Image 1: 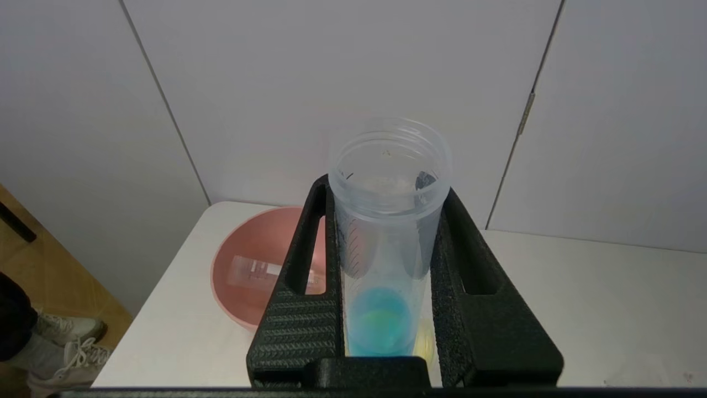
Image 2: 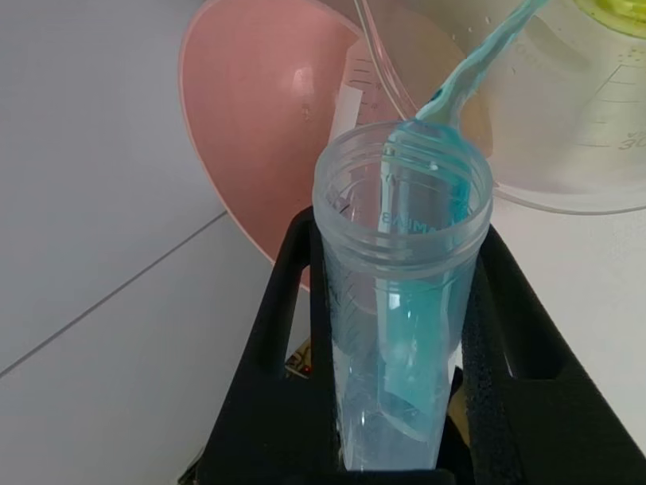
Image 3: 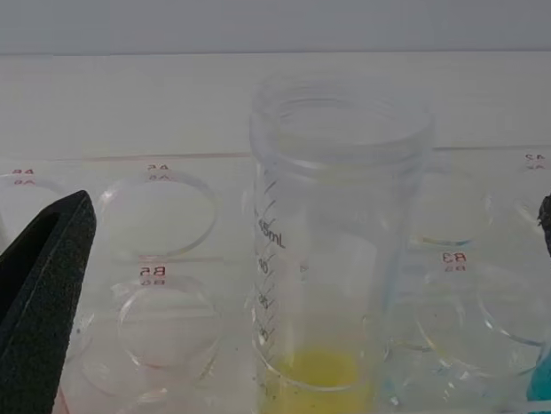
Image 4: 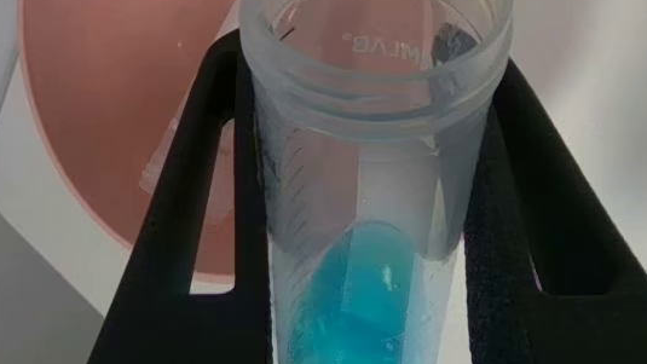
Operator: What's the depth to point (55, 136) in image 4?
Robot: Estimated at 25.7 cm.
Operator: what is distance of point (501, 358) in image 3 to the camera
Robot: Looks like 20.9 cm.
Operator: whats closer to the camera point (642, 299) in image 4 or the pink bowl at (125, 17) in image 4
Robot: Point (642, 299) in image 4, it seems.
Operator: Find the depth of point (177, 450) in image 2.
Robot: Close to 60.7 cm.
